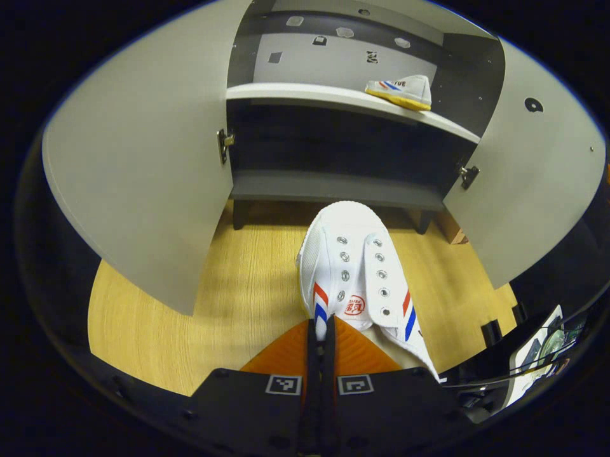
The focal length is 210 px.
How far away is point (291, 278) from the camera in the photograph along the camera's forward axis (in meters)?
0.359

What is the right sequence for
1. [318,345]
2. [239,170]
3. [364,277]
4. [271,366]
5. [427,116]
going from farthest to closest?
[239,170] > [427,116] > [364,277] > [318,345] > [271,366]

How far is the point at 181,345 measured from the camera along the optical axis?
242mm

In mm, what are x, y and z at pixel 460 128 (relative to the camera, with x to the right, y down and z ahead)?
(300, -227, 262)

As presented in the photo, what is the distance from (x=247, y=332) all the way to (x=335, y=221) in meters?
0.253

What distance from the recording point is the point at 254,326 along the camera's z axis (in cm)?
29.1

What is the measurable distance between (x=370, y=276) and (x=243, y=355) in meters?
0.263

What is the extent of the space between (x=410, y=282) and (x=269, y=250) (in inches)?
11.77

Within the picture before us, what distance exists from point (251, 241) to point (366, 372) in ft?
1.216

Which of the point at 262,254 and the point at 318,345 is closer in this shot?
the point at 318,345

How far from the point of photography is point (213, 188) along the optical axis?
25.7 cm

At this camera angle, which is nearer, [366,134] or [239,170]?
[239,170]

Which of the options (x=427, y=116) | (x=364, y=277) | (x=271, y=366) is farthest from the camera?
(x=427, y=116)

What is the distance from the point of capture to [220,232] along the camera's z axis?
414 mm

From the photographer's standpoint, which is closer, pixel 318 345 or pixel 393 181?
pixel 318 345

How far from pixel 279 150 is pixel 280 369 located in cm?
46.6

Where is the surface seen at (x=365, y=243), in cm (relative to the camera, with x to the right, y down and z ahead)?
(5.3, 1.5, 17.2)

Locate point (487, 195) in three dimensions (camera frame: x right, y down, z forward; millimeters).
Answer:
(332, -70, 254)

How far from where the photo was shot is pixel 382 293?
0.453ft

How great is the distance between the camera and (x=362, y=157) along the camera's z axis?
457 millimetres

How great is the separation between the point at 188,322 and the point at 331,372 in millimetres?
320

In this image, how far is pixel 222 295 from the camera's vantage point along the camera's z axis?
32.1 centimetres

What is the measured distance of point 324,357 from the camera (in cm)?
8.2
